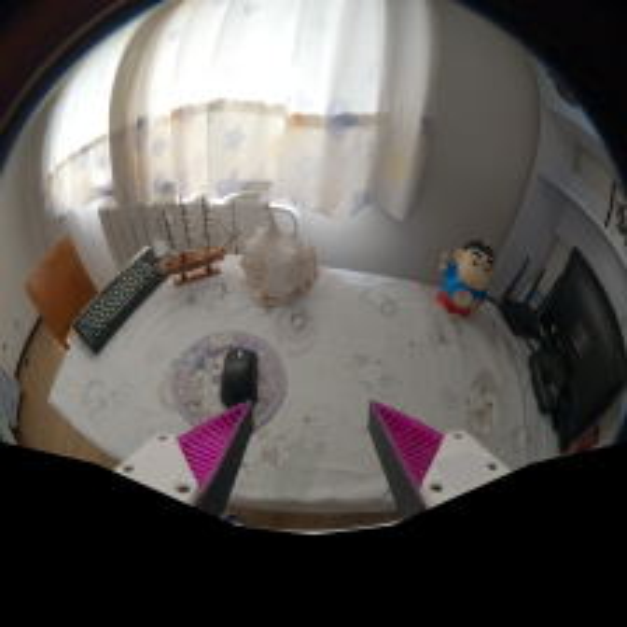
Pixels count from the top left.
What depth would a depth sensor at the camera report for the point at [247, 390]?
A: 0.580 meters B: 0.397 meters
B
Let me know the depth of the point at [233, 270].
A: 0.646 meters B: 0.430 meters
A
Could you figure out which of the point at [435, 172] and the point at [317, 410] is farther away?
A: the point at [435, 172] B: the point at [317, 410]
A
